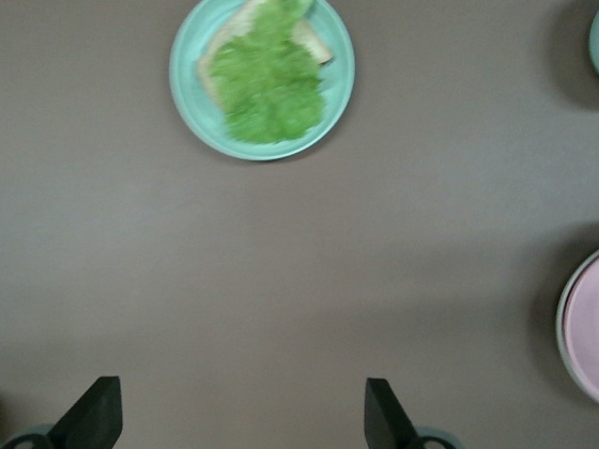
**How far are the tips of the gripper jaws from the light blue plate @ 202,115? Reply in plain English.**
It's 37.0 cm.

